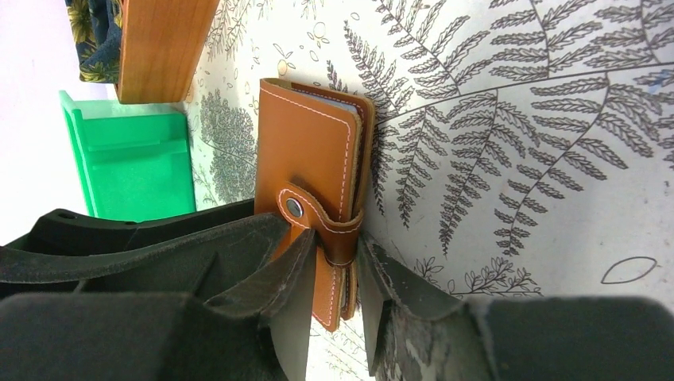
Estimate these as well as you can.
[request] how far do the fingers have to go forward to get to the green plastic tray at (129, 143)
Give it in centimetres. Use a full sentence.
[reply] The approach depth from the fingertips to the green plastic tray at (129, 143) is about 11.9 cm.
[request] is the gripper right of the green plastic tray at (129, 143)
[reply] Yes.
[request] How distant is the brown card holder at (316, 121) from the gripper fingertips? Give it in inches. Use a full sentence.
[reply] The brown card holder at (316, 121) sits 2.0 in from the gripper's fingertips.
